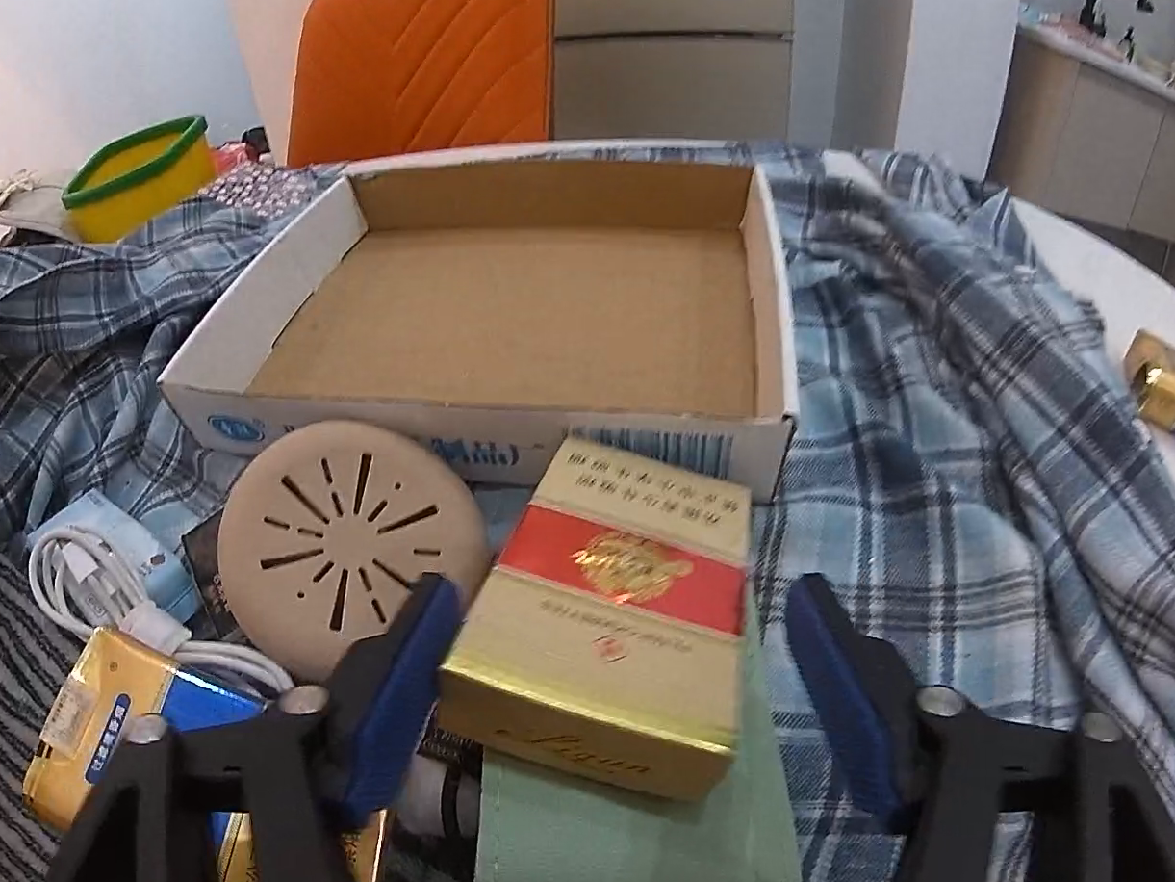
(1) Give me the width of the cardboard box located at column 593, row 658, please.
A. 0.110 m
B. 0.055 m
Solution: B
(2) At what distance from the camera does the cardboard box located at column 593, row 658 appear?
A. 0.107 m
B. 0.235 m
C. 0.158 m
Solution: A
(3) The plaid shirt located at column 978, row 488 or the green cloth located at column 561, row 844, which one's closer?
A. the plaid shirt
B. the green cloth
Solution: B
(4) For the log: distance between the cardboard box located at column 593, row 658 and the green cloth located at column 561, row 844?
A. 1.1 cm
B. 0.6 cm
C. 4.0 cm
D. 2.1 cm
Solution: C
